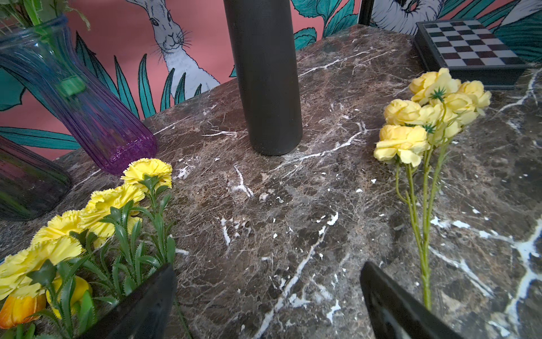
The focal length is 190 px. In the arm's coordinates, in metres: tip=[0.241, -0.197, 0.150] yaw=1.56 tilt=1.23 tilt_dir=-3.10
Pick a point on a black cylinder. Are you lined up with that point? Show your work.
Black cylinder: at (260, 27)
Going straight down, the gripper lands at: (284, 315)
Offset right in the image ≈ 0.002 m
Offset up in the image ≈ 0.213 m
Image right, in the arm's axes = (cos(yaw), sin(yaw)) = (cos(1.56), sin(1.56)) = (0.011, 1.000)
Image up, in the arm's axes = (-sin(yaw), cos(yaw)) = (-1.000, 0.011)
Move = offset right * image right + offset up * image up = 0.002 * (0.011, 1.000) + 0.213 * (-1.000, 0.011) = (-0.213, 0.004) m
Goal = tip + move = (0.241, -0.197) + (-0.213, 0.004) = (0.028, -0.193) m
Length of the move = sqrt((-0.213)^2 + 0.004^2) = 0.213 m
Lined up (within 0.02 m)? 0.213 >= 0.02, so no
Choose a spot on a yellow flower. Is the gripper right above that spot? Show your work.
Yellow flower: at (403, 140)
Going straight down, the gripper lands at: (284, 315)
Offset right in the image ≈ 0.171 m
Offset up in the image ≈ 0.162 m
Image right, in the arm's axes = (cos(yaw), sin(yaw)) = (cos(1.56), sin(1.56)) = (0.011, 1.000)
Image up, in the arm's axes = (-sin(yaw), cos(yaw)) = (-1.000, 0.011)
Move = offset right * image right + offset up * image up = 0.171 * (0.011, 1.000) + 0.162 * (-1.000, 0.011) = (-0.160, 0.173) m
Goal = tip + move = (0.241, -0.197) + (-0.160, 0.173) = (0.081, -0.024) m
Length of the move = sqrt((-0.160)^2 + 0.173^2) = 0.236 m
Lined up (within 0.02 m)? 0.236 >= 0.02, so no
